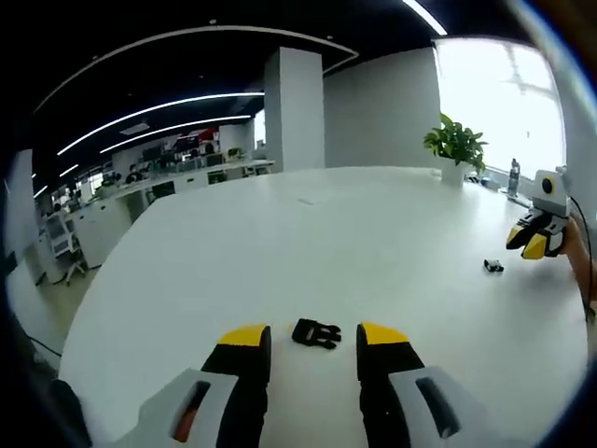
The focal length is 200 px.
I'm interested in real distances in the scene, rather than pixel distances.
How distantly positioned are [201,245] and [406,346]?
250 mm

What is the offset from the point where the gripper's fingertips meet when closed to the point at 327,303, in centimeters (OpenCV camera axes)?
(1.8, 0.4, 2.5)

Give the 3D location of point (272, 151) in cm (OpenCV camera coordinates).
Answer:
(-53.4, -127.9, 281.4)

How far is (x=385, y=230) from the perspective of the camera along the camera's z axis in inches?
11.12

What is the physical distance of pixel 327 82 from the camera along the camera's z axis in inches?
119.05

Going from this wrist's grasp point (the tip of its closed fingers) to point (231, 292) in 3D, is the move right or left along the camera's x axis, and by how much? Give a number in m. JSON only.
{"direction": "left", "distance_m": 0.062}

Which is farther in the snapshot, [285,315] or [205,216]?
[205,216]

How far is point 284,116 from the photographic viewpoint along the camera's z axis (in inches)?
94.87

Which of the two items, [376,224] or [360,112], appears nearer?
[376,224]

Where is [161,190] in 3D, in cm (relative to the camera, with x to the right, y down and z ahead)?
(-211.1, -64.1, 224.2)

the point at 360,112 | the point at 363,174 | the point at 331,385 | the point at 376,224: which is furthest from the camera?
the point at 360,112

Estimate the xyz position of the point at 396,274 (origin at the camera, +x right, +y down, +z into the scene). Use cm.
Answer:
(8.9, 4.0, 18.1)

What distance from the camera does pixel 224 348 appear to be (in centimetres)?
7.0

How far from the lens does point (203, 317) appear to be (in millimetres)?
127

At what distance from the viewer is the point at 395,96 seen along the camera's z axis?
81.86 inches

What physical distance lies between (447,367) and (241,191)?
584mm

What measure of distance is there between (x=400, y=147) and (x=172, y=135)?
5439 mm

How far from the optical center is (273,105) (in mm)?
2457

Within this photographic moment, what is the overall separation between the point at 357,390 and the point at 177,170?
11.499ft

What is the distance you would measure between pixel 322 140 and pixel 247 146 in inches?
123.30

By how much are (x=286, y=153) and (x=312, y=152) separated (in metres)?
0.419

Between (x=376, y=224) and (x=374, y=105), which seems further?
(x=374, y=105)

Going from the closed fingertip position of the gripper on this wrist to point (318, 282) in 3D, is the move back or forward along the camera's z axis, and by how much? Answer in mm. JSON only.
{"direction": "forward", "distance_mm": 51}

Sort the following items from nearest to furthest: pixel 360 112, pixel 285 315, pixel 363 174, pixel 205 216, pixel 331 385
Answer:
1. pixel 331 385
2. pixel 285 315
3. pixel 205 216
4. pixel 363 174
5. pixel 360 112

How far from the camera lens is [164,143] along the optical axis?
387.6 centimetres

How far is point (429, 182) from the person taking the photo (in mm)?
709

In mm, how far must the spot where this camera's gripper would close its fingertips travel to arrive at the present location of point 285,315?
20
